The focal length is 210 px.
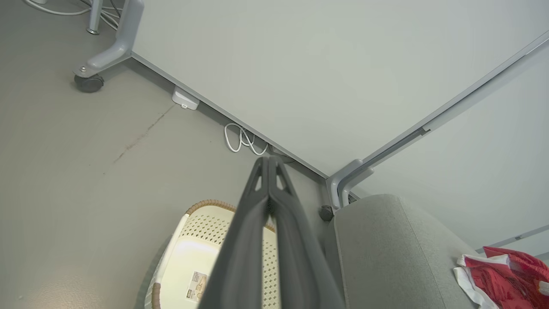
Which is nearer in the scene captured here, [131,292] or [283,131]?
[131,292]

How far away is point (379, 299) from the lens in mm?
464

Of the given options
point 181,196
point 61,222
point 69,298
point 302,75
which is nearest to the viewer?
point 69,298

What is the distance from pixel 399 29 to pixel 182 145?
723 mm

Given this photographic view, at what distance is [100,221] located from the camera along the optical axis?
1.360ft

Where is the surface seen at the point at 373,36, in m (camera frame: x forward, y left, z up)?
(0.588, -0.282, 0.321)

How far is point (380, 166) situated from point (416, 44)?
0.495 meters

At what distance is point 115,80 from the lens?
0.643m

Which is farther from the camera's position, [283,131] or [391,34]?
[283,131]

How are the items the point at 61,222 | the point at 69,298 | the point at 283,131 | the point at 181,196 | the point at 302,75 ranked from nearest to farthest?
the point at 69,298, the point at 61,222, the point at 181,196, the point at 302,75, the point at 283,131

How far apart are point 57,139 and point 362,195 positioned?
3.732ft

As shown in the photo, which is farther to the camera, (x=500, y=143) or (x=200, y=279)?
(x=500, y=143)

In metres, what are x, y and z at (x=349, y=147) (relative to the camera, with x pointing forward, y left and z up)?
(0.849, -0.302, 0.005)

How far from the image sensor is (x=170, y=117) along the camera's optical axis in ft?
2.285

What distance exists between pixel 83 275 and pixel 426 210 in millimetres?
1340

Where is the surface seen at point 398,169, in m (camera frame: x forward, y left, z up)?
(0.907, -0.539, -0.092)

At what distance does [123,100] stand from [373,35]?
76.5 centimetres

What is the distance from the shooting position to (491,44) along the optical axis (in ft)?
1.868

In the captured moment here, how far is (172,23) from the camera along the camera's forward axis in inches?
23.69

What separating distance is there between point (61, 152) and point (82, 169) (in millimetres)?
58

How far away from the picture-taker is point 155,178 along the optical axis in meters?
0.542

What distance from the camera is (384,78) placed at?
66.2 cm

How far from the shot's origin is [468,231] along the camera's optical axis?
3.780 ft
